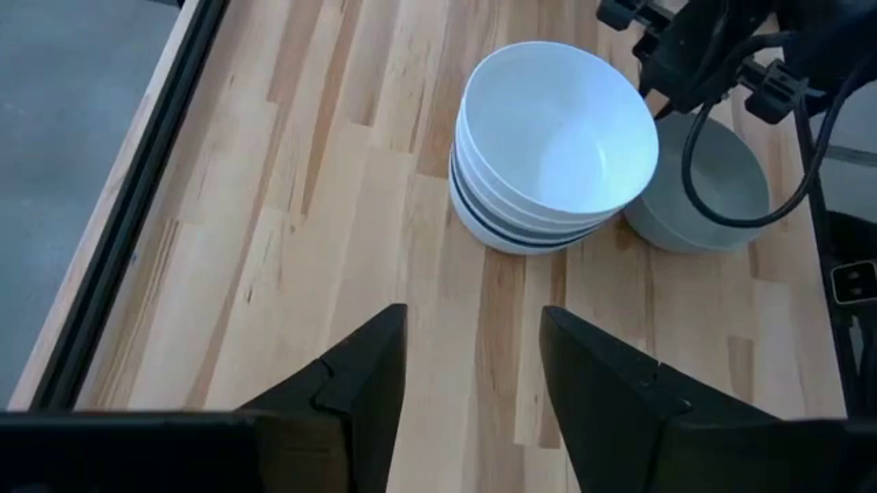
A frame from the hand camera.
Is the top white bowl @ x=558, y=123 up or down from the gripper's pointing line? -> Move up.
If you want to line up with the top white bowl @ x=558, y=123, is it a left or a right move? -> Should be right.
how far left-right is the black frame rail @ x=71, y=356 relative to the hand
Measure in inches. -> Best guess: 12.0 in left.
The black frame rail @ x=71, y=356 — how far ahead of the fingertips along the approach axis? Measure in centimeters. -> 20.1 cm.
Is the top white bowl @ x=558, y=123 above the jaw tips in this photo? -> Yes.
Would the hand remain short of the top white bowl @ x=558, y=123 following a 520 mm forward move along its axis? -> No.
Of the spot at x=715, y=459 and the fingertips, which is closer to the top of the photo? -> The fingertips are closer to the top edge than the spot at x=715, y=459.
